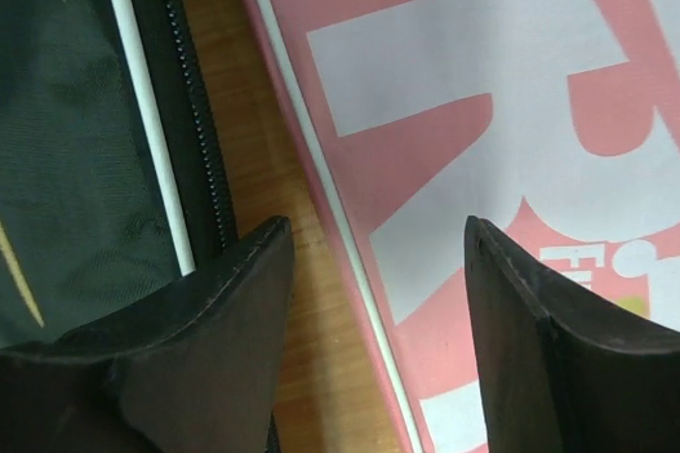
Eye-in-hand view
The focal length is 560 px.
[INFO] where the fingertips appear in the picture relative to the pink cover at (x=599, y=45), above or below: below
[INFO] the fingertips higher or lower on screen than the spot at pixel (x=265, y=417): higher
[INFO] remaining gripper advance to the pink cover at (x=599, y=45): 1.1in
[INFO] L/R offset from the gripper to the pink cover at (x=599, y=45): right 2.4in
